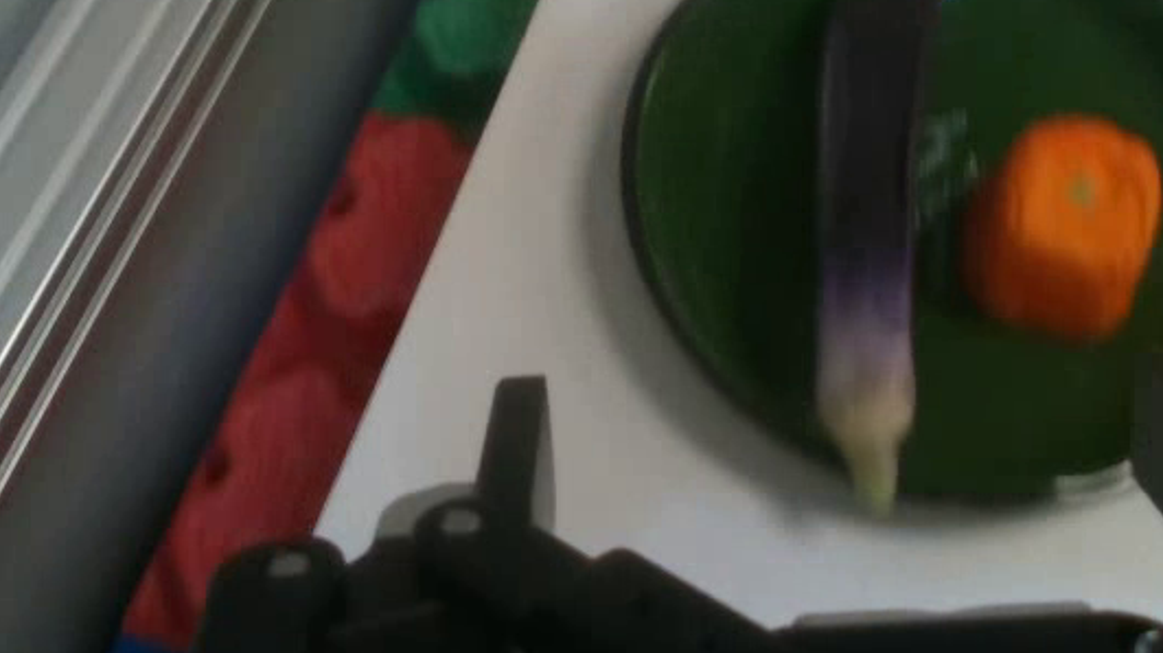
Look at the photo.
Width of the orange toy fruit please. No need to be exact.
The orange toy fruit: about 6 centimetres.
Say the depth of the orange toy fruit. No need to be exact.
About 42 centimetres.
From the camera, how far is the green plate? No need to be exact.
The depth is 47 centimetres.
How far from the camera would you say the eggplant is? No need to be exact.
Close to 42 centimetres.
